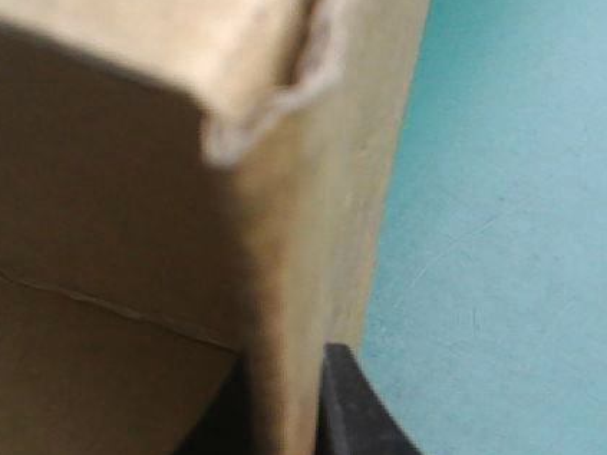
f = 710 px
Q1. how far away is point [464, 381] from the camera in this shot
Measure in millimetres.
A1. 255 millimetres.

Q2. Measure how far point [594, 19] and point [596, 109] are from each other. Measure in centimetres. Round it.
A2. 6 centimetres.

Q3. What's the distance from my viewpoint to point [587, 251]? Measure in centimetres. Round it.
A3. 28 centimetres.

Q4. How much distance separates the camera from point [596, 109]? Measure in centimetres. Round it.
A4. 32 centimetres.

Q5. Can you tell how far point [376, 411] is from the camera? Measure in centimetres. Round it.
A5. 10 centimetres.

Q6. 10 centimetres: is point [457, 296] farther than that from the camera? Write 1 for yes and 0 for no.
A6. 1

